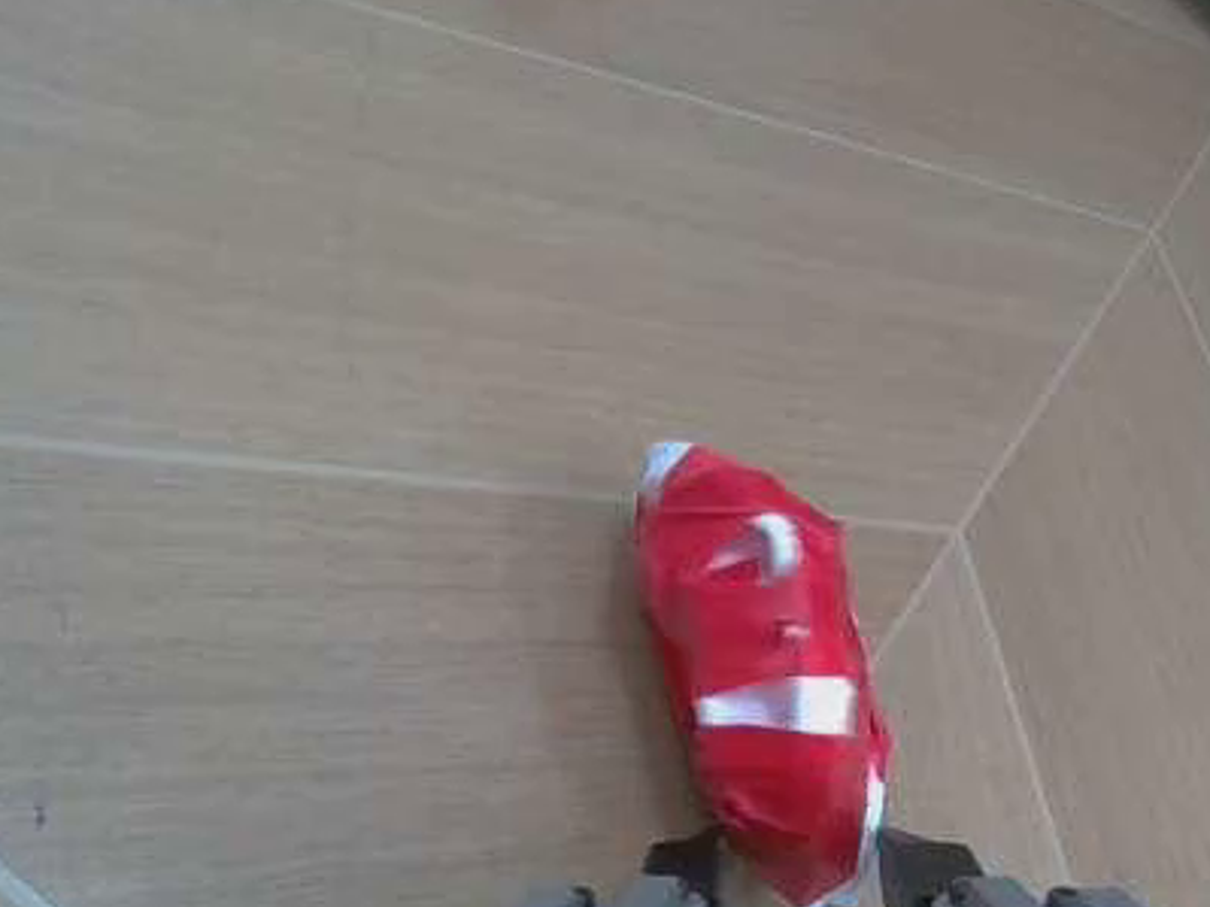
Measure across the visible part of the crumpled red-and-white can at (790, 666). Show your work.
Physical size ≈ 3.7 cm
Edges: (671, 693), (867, 650)
Apparent size = √((867 − 671)² + (693 − 650)²) = 201 px
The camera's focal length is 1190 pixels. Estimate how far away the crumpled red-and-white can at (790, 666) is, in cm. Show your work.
Depth = focal length × physical size ÷ apparent size = 1190 × 3.7 ÷ 201 = 21.9 cm
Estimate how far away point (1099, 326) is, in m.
0.38
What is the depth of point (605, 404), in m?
0.27
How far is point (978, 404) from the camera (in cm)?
33.6
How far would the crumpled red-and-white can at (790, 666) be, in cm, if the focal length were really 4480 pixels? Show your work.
Depth = focal length × physical size ÷ apparent size = 4480 × 3.7 ÷ 201 = 82.5 cm
